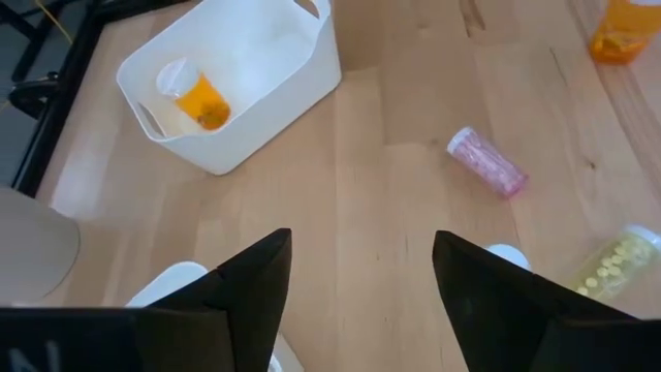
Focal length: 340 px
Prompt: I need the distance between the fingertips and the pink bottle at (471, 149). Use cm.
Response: 19.6

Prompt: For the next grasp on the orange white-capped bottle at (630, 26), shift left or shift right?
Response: right

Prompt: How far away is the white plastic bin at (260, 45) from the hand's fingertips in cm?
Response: 37.2

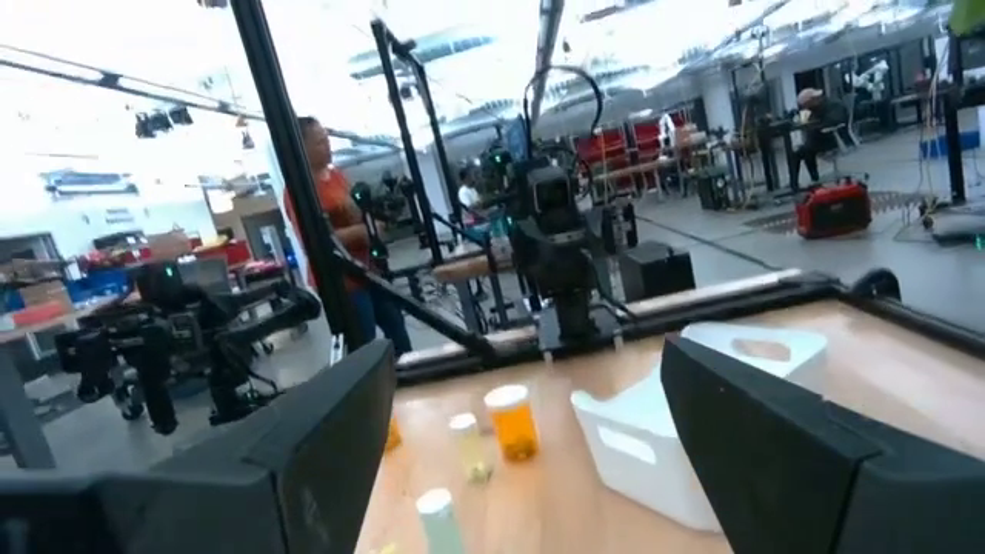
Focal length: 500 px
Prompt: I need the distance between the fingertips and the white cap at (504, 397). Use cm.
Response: 41.7

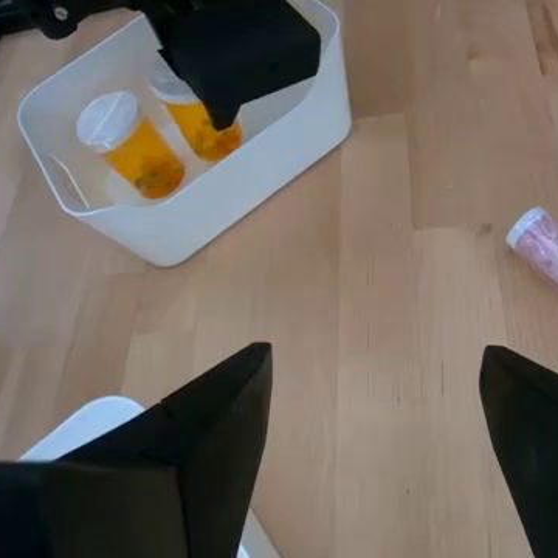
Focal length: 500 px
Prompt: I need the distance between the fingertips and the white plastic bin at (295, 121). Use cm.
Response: 23.6

